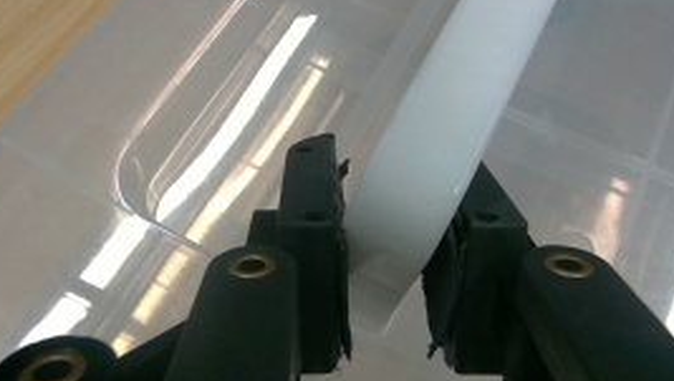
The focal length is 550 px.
Tell which is farther away: the surface at (155,92) or the white handle seen at (483,76). Reply in plain English.
The surface at (155,92) is the more distant one.
Taking depth into account, what's the distance between the white handle seen at (483,76) and the surface at (331,44)? Report lengths in centimeters. Reply in plain English.
Estimated: 27 centimetres.
Depth of the surface at (256,21) minus depth of the surface at (586,220)? Report lengths in centimeters. Reply in plain English.
by 6 centimetres
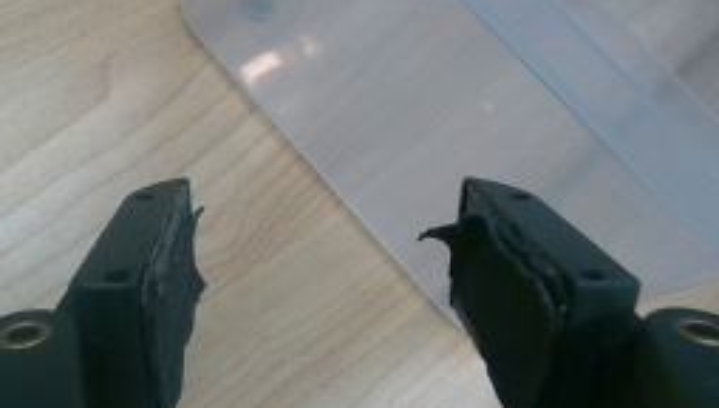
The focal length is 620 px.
Tell which is farther away: the surface at (100,92) or the surface at (21,247). Reply in plain English.
The surface at (100,92) is the more distant one.
Taking depth into account, what's the distance between the surface at (697,347) and the surface at (677,298)? Report lengths in centimeters. Reply in plain English.
Estimated: 17 centimetres.
Depth of the surface at (714,38) minus depth of the surface at (677,298)? Report lengths in centimeters. Reply in plain English.
by 8 centimetres
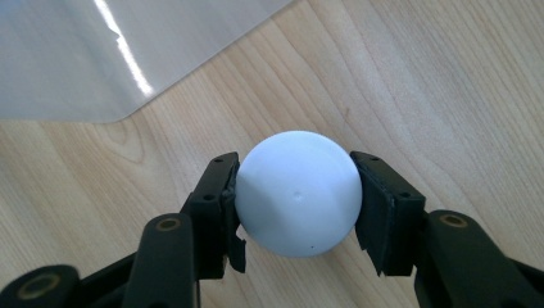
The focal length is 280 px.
Tell which is farther away: the surface at (212,180) or the surface at (255,31). Reply in plain English.
The surface at (255,31) is the more distant one.
Taking depth into account, what's the distance between the surface at (98,145) and the white ball seen at (295,193)? Report lengths in centimeters. Reply in plain English.
Estimated: 12 centimetres.
Depth of the surface at (486,123) minus depth of the white ball seen at (295,193)? Report lengths in centimeters. Reply in plain English.
by 5 centimetres
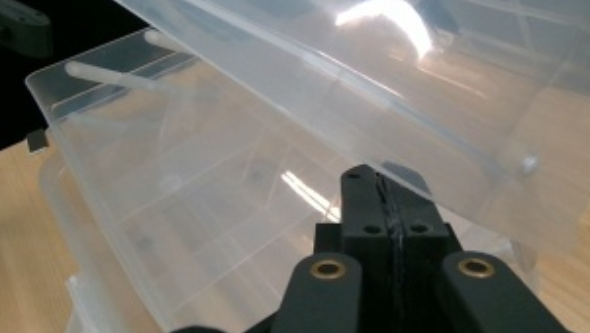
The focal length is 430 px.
Tell which is farther away: the surface at (304,263) or the surface at (49,245). Reply in plain English.
The surface at (49,245) is the more distant one.
Taking depth into account, what's the distance between the surface at (49,245) and the surface at (381,288)? Report lengths in centimeters. Reply in plain English.
Estimated: 42 centimetres.
Depth of the surface at (14,316) minus depth of the surface at (373,157)? Report lengths in centimeters. Reply in plain English.
by 27 centimetres
